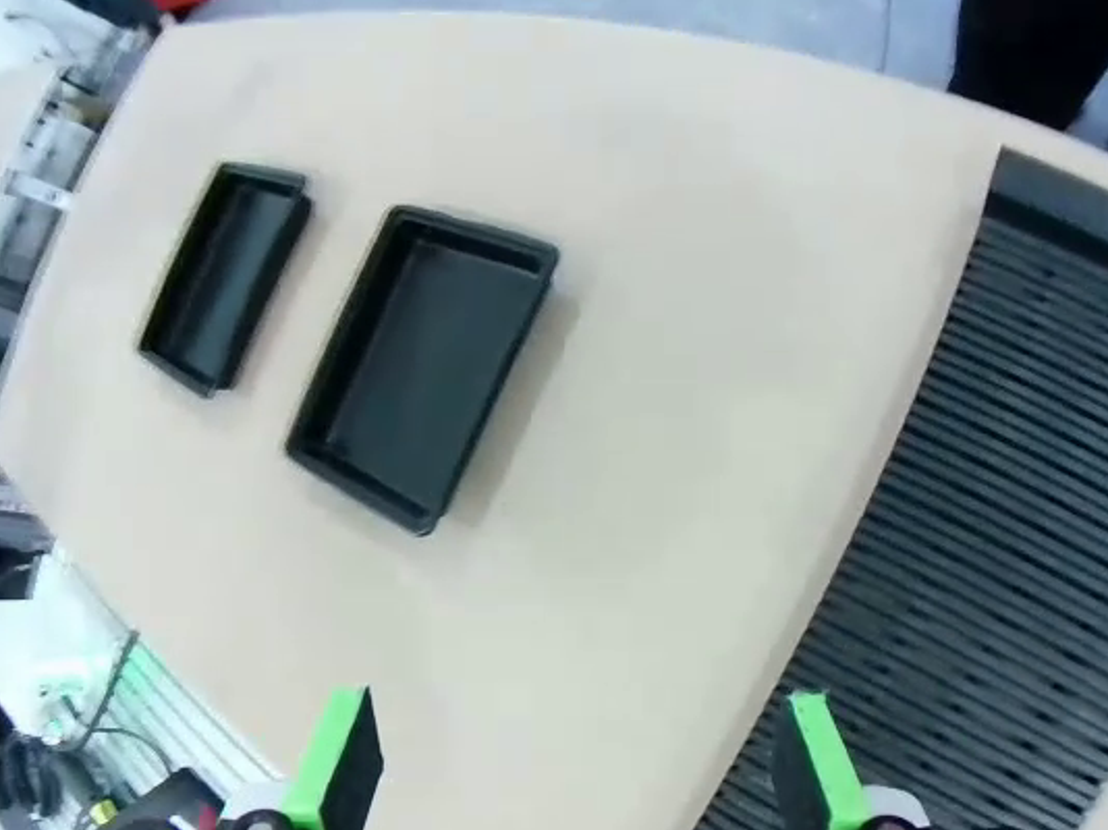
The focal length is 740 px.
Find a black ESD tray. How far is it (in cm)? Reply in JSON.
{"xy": [442, 306], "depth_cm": 48.2}
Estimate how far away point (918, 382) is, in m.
0.36
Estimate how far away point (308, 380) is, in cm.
52.3
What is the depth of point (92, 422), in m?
0.65
